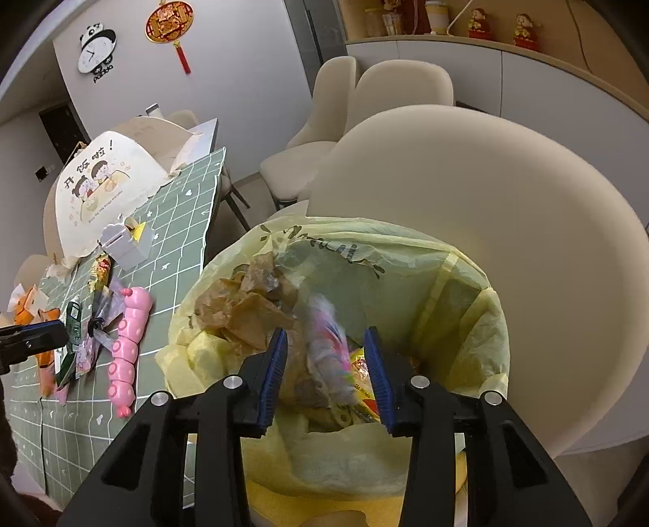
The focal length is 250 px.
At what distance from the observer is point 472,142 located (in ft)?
0.471

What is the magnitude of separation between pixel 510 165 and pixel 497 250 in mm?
65

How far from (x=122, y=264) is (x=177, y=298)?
0.536 ft

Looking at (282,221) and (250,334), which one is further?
(282,221)

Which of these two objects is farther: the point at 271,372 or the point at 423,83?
the point at 423,83

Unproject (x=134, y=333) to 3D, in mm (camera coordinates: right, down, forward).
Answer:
(-198, 63, 200)

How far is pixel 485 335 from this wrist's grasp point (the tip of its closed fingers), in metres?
0.110

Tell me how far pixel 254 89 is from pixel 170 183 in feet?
5.187

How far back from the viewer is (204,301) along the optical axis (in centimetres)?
16.9

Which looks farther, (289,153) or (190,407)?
(289,153)

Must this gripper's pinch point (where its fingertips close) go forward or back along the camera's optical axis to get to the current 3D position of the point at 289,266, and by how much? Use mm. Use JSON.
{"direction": "forward", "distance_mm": 98}

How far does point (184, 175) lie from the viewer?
0.476m

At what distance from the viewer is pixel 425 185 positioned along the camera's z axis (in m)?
0.182

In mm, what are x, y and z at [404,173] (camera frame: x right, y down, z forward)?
(67, -82, 190)

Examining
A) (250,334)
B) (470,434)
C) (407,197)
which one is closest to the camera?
(470,434)

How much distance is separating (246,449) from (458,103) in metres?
0.786

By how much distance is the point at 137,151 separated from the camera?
0.440 m

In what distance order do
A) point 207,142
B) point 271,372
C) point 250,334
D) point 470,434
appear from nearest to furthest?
point 470,434
point 271,372
point 250,334
point 207,142

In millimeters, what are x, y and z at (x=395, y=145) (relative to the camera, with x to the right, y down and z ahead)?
(59, -107, 185)

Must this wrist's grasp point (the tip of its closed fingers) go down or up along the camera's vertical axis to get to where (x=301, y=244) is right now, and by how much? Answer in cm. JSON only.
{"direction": "up", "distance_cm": 6.2}

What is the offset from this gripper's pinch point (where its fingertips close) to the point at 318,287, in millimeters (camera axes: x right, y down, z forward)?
(-7, -22, 115)

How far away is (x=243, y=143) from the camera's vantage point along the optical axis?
178.0 cm

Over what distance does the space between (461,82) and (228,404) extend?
75.3cm

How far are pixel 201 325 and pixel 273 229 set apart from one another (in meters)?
0.111

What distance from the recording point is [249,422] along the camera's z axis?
0.062 m

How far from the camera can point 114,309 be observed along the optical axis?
24.9 cm

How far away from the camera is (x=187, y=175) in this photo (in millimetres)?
471
